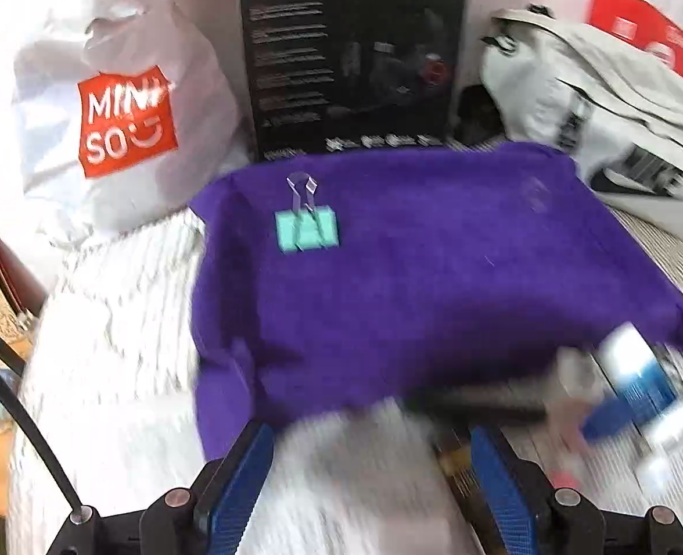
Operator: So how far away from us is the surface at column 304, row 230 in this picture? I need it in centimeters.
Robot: 26.1
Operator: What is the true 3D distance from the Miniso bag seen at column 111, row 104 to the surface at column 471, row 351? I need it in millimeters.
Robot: 312
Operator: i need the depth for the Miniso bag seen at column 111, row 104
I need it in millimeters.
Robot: 208
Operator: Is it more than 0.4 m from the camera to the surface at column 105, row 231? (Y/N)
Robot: N
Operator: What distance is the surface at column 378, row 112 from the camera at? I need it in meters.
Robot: 0.339
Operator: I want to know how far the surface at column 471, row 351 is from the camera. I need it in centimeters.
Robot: 19.7
